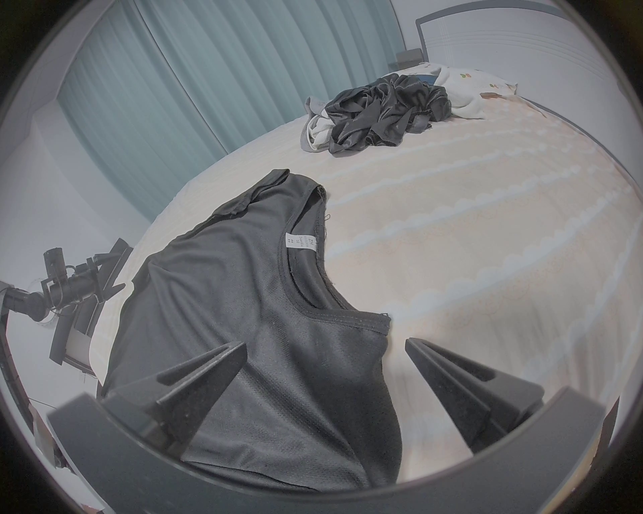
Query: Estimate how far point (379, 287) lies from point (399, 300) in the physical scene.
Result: Approx. 1.9 centimeters.
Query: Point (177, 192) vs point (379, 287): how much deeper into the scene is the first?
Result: Approx. 141.9 centimeters.
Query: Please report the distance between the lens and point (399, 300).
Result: Approx. 12.2 centimeters.
